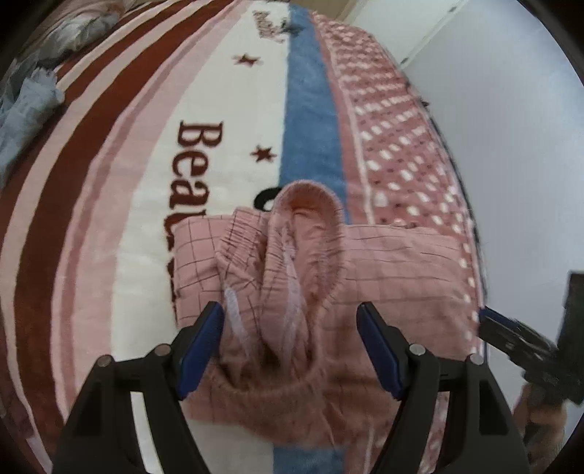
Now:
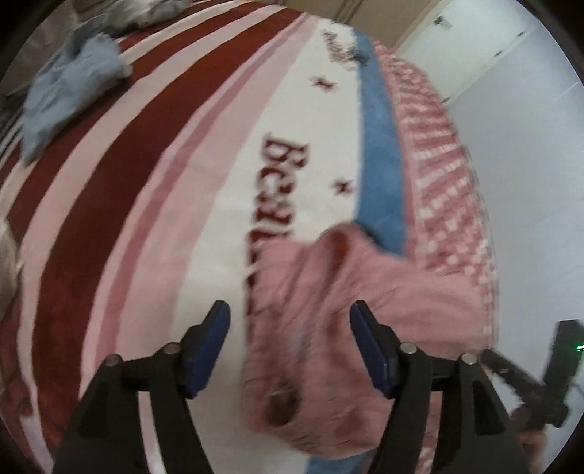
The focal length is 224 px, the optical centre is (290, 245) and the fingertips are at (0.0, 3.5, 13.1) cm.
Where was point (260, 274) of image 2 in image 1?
[175, 257]
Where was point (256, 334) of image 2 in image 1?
[178, 316]
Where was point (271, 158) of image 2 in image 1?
[185, 143]
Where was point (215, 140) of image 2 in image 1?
[134, 140]
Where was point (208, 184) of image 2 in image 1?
[128, 183]
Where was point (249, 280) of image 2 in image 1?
[169, 265]
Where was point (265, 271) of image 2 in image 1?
[177, 253]
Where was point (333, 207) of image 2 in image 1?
[252, 176]
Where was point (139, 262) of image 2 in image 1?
[79, 269]
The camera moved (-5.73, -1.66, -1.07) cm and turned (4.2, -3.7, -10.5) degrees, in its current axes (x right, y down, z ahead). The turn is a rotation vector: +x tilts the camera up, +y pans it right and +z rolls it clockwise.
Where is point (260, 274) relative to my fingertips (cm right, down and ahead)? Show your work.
Same point in image 1: (175, 257)
Lens distortion: too large to triangulate
Depth by eye ≈ 17.8 cm
Right of the camera = (x - centre x) * depth / focal length = (260 - 290) * 17.8 / 224 = -2.4 cm
Down from the camera = (y - centre y) * depth / focal length = (274 - 245) * 17.8 / 224 = 2.3 cm
Offset = (right, down, depth) - fingertips = (-2.4, 2.3, 17.8) - (0.0, 3.5, 13.1) = (-2.4, -1.2, 4.7) cm
Would closing now pinch that exact spot? no
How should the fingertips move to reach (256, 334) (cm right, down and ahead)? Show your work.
Same point in image 1: (178, 316)
Lens distortion: too large to triangulate
Depth by eye ≈ 15.9 cm
Right of the camera ≈ -2.6 cm
Down from the camera ≈ 6.7 cm
Offset = (right, down, depth) - fingertips = (-2.6, 6.7, 15.9) - (0.0, 3.5, 13.1) = (-2.6, 3.2, 2.8) cm
Would closing now pinch that exact spot? no
